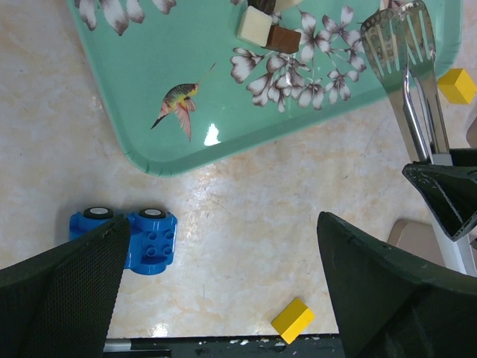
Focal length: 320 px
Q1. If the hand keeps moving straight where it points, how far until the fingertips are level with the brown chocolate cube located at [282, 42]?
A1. About 9 inches

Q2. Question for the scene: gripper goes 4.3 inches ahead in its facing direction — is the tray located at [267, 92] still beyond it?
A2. Yes

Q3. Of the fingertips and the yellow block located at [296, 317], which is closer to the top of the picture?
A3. The fingertips

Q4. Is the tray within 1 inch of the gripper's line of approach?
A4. No

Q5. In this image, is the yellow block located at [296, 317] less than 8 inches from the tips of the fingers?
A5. No

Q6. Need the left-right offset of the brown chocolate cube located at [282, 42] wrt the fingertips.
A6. 2 inches right

